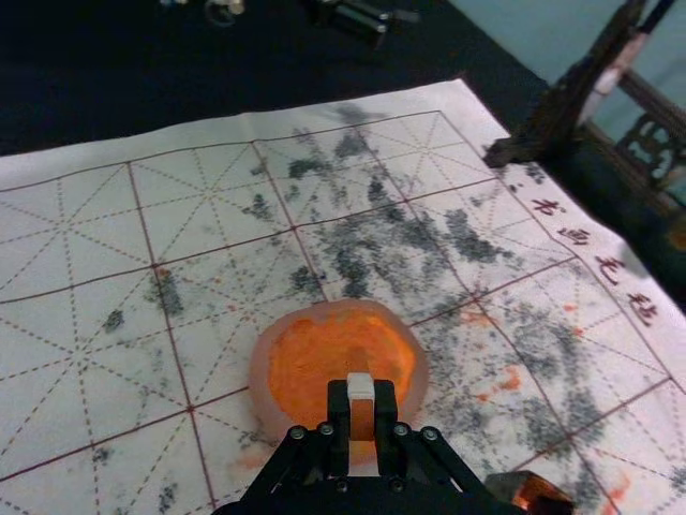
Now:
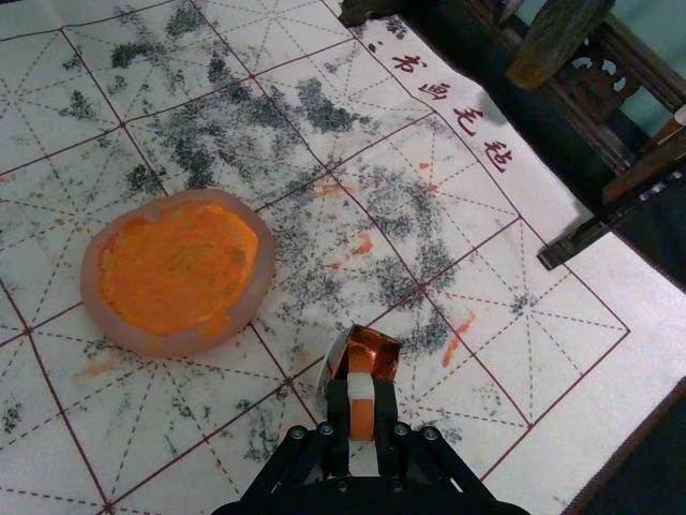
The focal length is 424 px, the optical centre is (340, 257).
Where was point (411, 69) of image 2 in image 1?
[550, 212]
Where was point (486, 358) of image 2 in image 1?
out of view
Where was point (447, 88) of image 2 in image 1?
[587, 235]
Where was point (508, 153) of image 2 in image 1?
[653, 308]
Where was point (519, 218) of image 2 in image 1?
[669, 378]
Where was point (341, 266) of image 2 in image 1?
[488, 399]
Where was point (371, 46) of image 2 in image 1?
[512, 187]
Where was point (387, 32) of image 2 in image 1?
[526, 176]
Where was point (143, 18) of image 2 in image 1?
[316, 140]
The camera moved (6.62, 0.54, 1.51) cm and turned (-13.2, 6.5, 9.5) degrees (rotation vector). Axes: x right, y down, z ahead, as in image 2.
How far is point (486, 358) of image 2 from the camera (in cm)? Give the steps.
In image 1: out of view, so can't triangulate
Depth ~ 25.0 cm
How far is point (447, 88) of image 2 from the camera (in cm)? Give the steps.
In image 1: (587, 235)
Lens distortion: small
Without the rotation = (587, 235) rotated by (13.2, -6.5, -9.5) degrees = (522, 102)
Disparity in x = 522 - 447 = 75 px
Pixels from centre = 522 - 340 = 182 px
Depth = (focal length * move right - pixels from centre * move ahead) / disparity = (424 * 6.62 - 182 * 1.51) / 75 = (2806.88 - 274.82) / 75 = 2532.06 / 75 = 33.8 cm
